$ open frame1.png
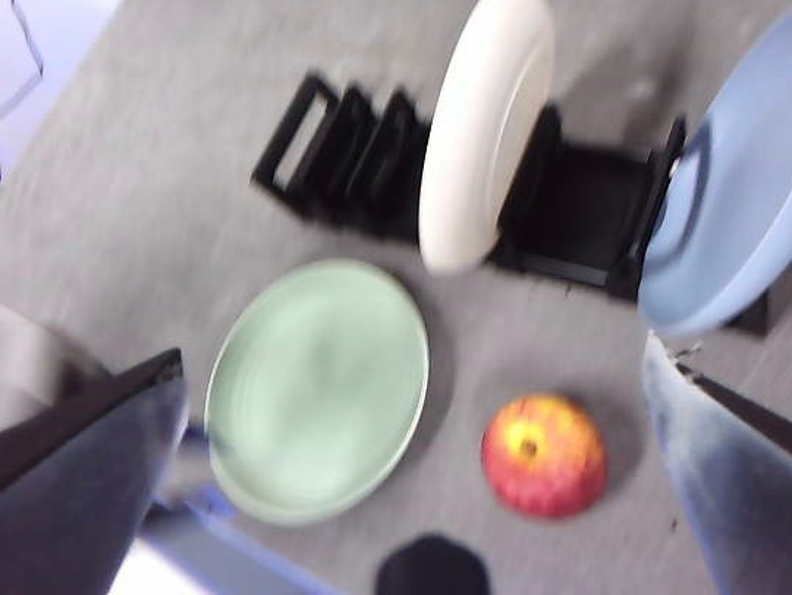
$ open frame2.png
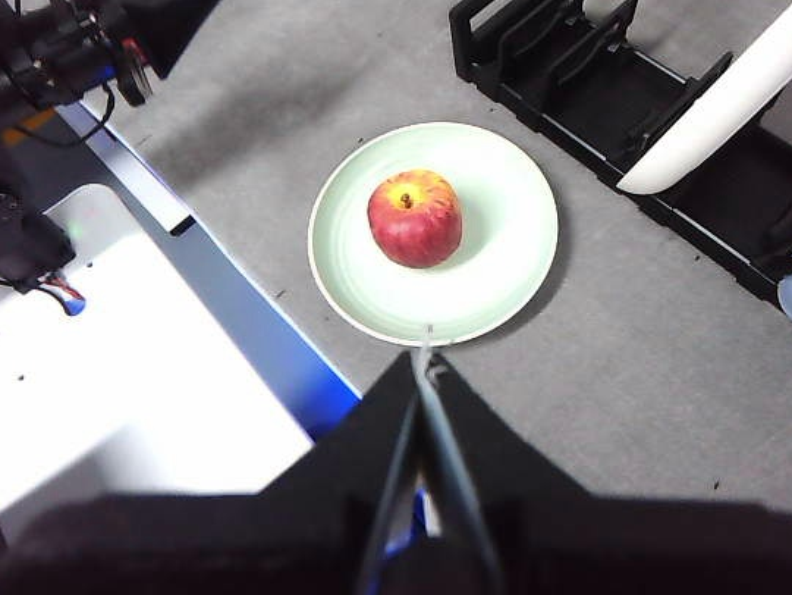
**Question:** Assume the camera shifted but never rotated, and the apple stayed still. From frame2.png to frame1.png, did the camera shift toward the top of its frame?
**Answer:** Yes.

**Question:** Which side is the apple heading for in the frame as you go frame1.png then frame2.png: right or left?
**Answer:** Left.

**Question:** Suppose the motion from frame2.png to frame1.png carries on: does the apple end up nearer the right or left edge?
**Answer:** Right.

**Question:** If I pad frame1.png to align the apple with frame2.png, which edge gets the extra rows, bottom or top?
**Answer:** Bottom.

